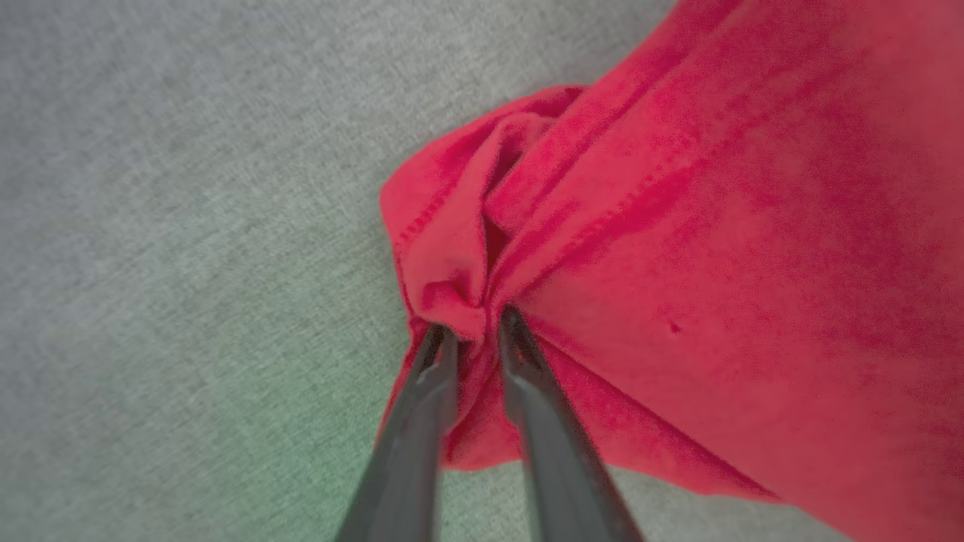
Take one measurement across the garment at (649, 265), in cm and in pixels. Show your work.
Physical span ≈ 11.6 cm
Edge pixels: (649, 37), (649, 473)
Span in the image = 473 − 37 = 436 px
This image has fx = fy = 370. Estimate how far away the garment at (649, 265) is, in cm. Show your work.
Depth = focal length × physical span ÷ span in the image = 370 × 11.6 ÷ 436 = 9.8 cm
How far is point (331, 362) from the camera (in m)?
0.097
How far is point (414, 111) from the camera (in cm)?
9.3
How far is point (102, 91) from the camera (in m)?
0.091
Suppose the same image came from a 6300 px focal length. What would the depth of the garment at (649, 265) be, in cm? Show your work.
Depth = focal length × physical span ÷ span in the image = 6300 × 11.6 ÷ 436 = 167.6 cm
